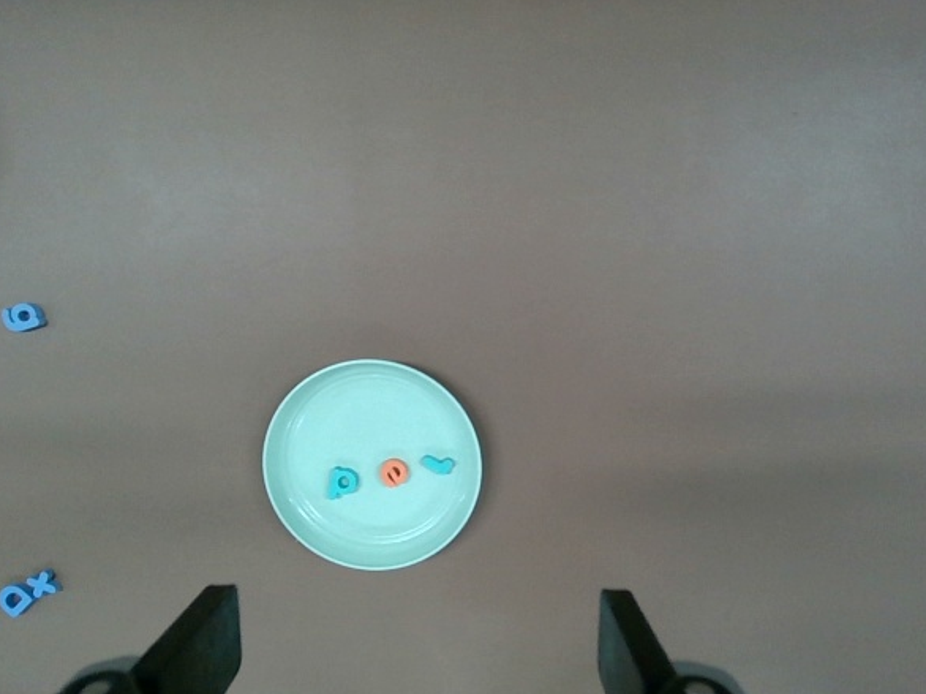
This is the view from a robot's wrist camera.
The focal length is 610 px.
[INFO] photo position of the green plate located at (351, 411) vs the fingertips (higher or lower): Higher
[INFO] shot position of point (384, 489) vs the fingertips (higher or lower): Higher
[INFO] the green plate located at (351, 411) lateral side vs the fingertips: Left
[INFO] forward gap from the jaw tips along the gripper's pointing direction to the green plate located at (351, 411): 40.0 centimetres
